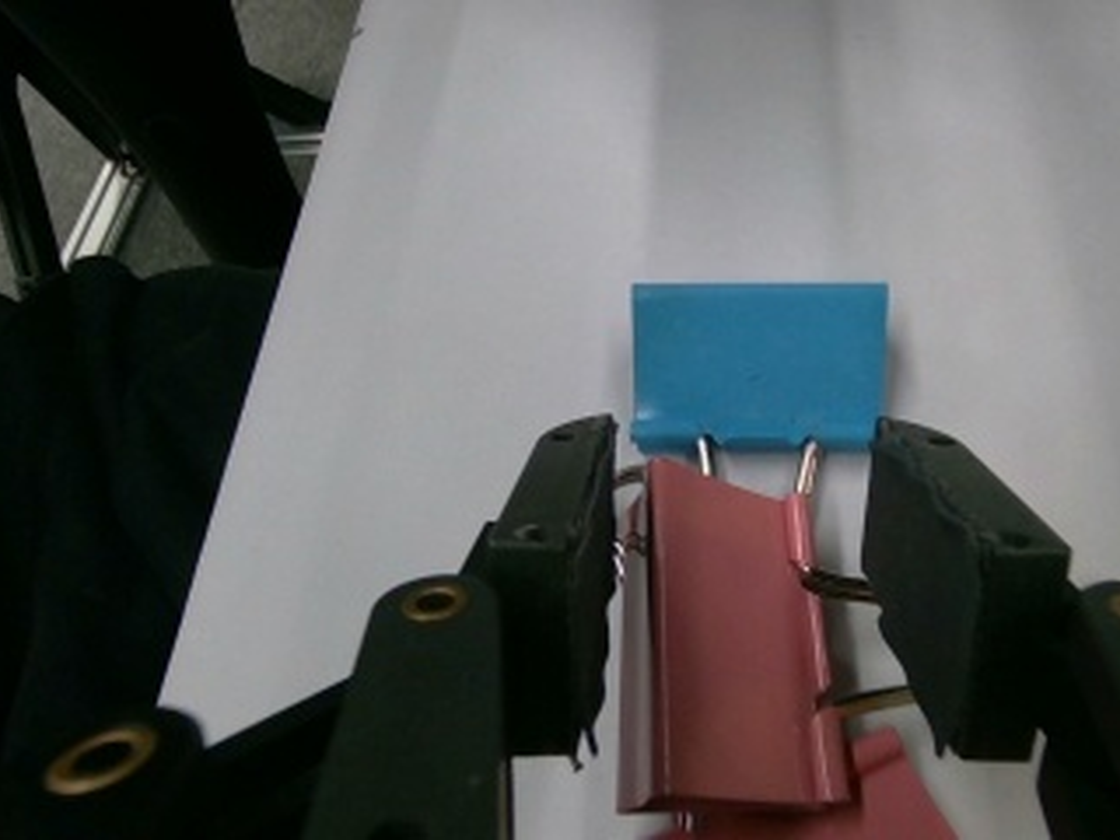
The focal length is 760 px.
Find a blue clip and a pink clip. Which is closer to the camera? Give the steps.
Blue clip: at (757, 355), depth: about 12.3 cm
Pink clip: at (733, 736), depth: about 9.0 cm
Comparison: 9.0 < 12.3
Answer: pink clip
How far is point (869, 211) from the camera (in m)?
0.153
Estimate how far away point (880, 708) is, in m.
0.108
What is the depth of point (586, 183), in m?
0.166
